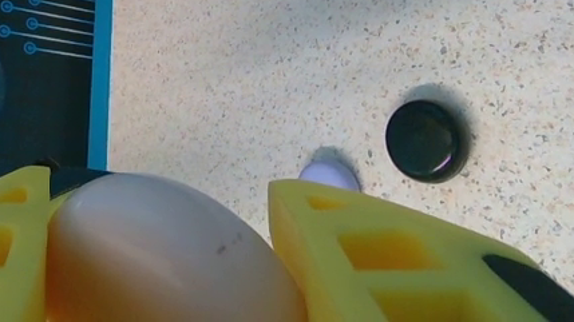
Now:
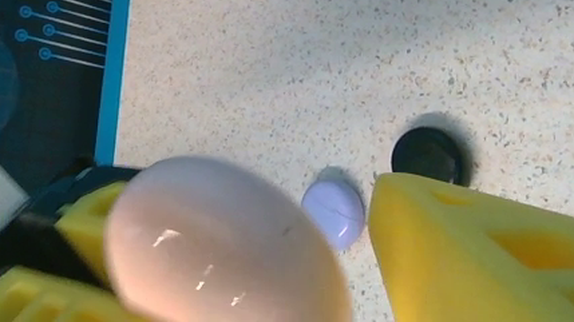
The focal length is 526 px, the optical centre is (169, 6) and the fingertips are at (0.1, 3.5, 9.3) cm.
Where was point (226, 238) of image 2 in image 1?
[157, 267]
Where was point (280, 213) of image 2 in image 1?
[217, 231]
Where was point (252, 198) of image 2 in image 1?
[190, 219]
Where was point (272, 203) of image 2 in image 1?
[210, 222]
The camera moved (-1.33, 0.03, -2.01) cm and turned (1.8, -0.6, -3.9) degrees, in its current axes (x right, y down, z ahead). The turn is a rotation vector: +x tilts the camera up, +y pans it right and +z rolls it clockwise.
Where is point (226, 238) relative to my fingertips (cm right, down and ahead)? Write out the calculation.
Same point in image 1: (157, 267)
Lens distortion: small
Corrected for the turn = (157, 267) rotated by (-1.8, 0.6, 3.9) degrees = (144, 287)
Disparity in x = 144 - 226 = -82 px
Pixels from centre = 144 - 169 = -25 px
Depth = (focal length × move right - pixels from centre × move ahead) / disparity = (526 × (-1.33) - (-25) × (-2.01)) / (-82) = (-699.58 - 50.25) / (-82) = -749.83 / (-82) = 9.1 cm
Right of the camera = (x - centre x) × depth / focal length = (226 - 169) × 9.1 / 526 = 1.0 cm
Down from the camera = (y - centre y) × depth / focal length = (238 - 6) × 9.1 / 526 = 4.0 cm
Offset = (right, down, depth) - fingertips = (1.0, 4.0, 9.1) - (0.1, 3.5, 9.3) = (0.9, 0.5, -0.2) cm
Is that point where the fingertips would close? yes
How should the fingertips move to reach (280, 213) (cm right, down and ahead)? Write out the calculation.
Same point in image 1: (217, 231)
Lens distortion: small
Corrected for the turn = (217, 231) rotated by (-1.8, 0.6, 3.9) degrees = (207, 254)
Disparity in x = 207 - 280 = -73 px
Pixels from centre = 207 - 169 = 38 px
Depth = (focal length × move right - pixels from centre × move ahead) / disparity = (526 × (-1.33) - 38 × (-2.01)) / (-73) = (-699.58 - (-76.38)) / (-73) = -623.2 / (-73) = 8.5 cm
Right of the camera = (x - centre x) × depth / focal length = (280 - 169) × 8.5 / 526 = 1.8 cm
Down from the camera = (y - centre y) × depth / focal length = (213 - 6) × 8.5 / 526 = 3.3 cm
Offset = (right, down, depth) - fingertips = (1.8, 3.3, 8.5) - (0.1, 3.5, 9.3) = (1.7, -0.2, -0.8) cm
Is that point where the fingertips would close? yes
